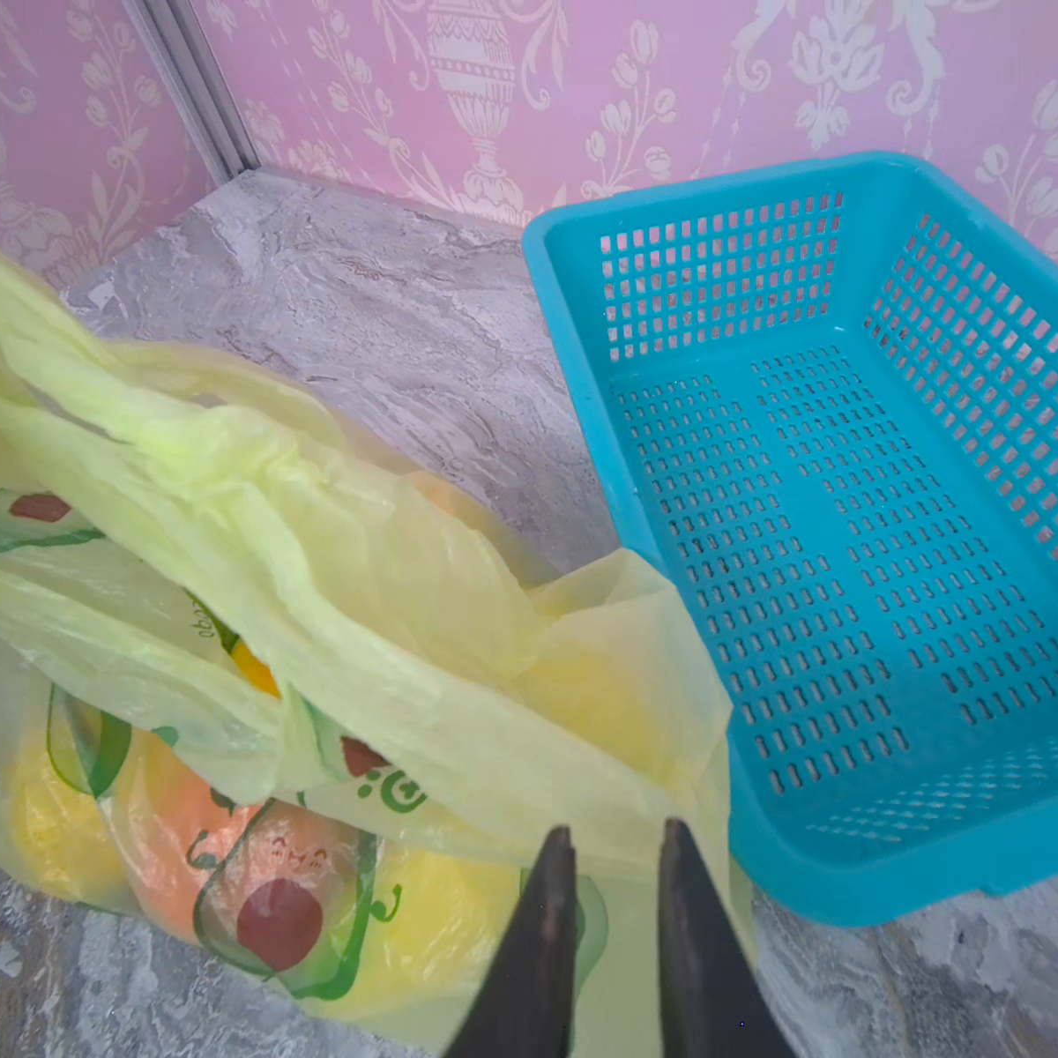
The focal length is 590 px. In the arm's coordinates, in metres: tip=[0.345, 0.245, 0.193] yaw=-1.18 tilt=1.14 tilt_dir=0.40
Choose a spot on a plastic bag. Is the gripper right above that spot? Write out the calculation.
Plastic bag: at (146, 509)
Spot straight below the gripper: (621, 955)
Gap right in the image ≈ -0.095 m
Gap up in the image ≈ 0.060 m
Image right, in the arm's axes = (cos(yaw), sin(yaw)) = (cos(-1.18), sin(-1.18)) = (0.381, -0.925)
Image up, in the arm's axes = (-sin(yaw), cos(yaw)) = (0.925, 0.381)
Move = gap right × image right + gap up × image up = -0.095 × (0.381, -0.925) + 0.060 × (0.925, 0.381) = (0.019, 0.111) m
Goal = tip + move = (0.345, 0.245) + (0.019, 0.111) = (0.364, 0.356) m
Length of the move = √(0.019² + 0.111²) = 0.113 m
Lined up (within 0.02 m)? 0.113 ≥ 0.02, so no
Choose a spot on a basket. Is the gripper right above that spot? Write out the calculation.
Basket: at (1046, 619)
Spot straight below the gripper: (621, 955)
Gap right in the image ≈ 0.224 m
Gap up in the image ≈ 0.131 m
Image right, in the arm's axes = (cos(yaw), sin(yaw)) = (cos(-1.18), sin(-1.18)) = (0.381, -0.925)
Image up, in the arm's axes = (-sin(yaw), cos(yaw)) = (0.925, 0.381)
Move = gap right × image right + gap up × image up = 0.224 × (0.381, -0.925) + 0.131 × (0.925, 0.381) = (0.207, -0.157) m
Goal = tip + move = (0.345, 0.245) + (0.207, -0.157) = (0.552, 0.088) m
Length of the move = √(0.207² + (-0.157)²) = 0.260 m
Lined up (within 0.02 m)? 0.260 ≥ 0.02, so no
